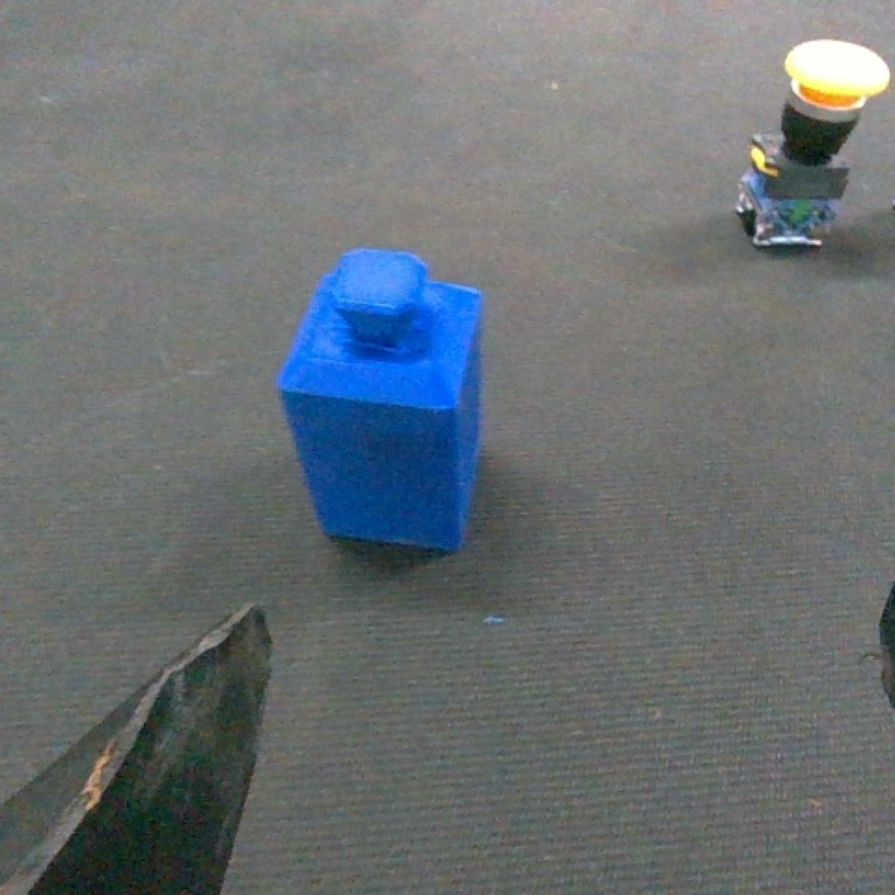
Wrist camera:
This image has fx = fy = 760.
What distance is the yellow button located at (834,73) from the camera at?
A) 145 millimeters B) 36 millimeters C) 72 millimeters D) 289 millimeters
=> D)
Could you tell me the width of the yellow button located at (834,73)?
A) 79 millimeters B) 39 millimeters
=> B)
